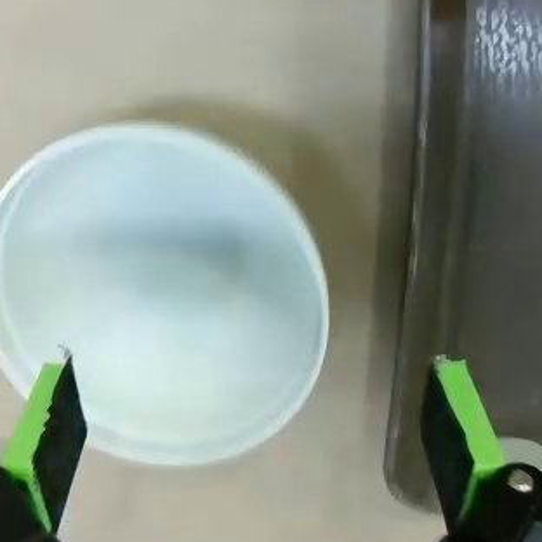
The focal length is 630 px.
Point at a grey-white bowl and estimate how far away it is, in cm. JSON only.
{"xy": [152, 294], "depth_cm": 23.8}
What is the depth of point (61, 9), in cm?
21.0
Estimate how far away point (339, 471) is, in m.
0.253
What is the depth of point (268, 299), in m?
0.229
